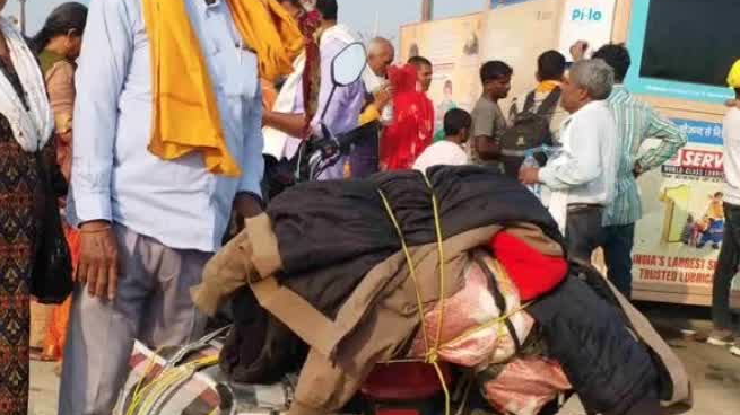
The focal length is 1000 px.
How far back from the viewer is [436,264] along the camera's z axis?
87.5 inches

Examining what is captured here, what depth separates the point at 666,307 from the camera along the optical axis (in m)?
8.02

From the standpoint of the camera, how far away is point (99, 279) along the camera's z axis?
2.71 metres

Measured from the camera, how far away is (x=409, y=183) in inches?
94.2

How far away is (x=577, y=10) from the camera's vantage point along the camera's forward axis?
283 inches

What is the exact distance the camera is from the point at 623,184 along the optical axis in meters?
6.16

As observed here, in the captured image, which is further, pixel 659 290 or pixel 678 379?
pixel 659 290

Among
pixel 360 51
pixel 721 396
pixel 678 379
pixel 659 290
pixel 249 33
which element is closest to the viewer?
pixel 678 379

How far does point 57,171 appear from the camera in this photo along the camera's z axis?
2901 millimetres

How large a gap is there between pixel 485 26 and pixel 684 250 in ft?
8.73

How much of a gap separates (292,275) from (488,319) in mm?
444

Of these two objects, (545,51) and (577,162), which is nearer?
(577,162)

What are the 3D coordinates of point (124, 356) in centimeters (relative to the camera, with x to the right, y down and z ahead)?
(-72, 44, 289)

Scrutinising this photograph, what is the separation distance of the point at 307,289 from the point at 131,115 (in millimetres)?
910

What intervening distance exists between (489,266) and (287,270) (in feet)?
1.53

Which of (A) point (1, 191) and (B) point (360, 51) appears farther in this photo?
(B) point (360, 51)

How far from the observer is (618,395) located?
7.28 feet

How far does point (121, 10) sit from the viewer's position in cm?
273

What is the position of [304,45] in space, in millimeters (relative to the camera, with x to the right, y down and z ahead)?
(-211, -518, 3199)

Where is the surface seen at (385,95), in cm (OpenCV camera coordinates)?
(10, -76, 680)

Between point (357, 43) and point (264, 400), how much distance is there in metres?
2.80

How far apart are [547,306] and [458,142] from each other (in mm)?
4516

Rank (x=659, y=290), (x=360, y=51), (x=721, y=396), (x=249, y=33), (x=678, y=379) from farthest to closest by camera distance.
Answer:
1. (x=659, y=290)
2. (x=721, y=396)
3. (x=360, y=51)
4. (x=249, y=33)
5. (x=678, y=379)
